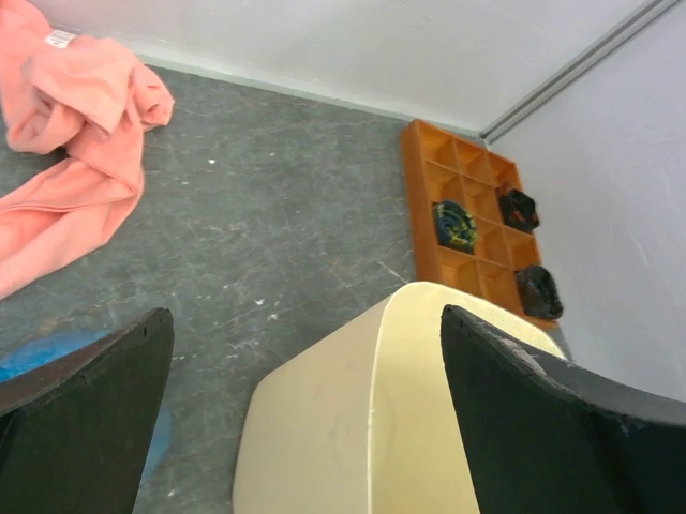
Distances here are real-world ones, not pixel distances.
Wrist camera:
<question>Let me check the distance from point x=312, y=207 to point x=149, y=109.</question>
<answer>10.0 inches</answer>
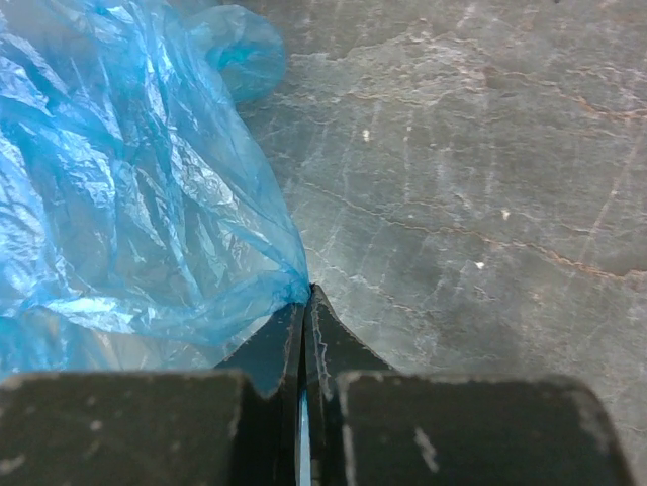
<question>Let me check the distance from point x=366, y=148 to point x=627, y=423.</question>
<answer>6.1 inches</answer>
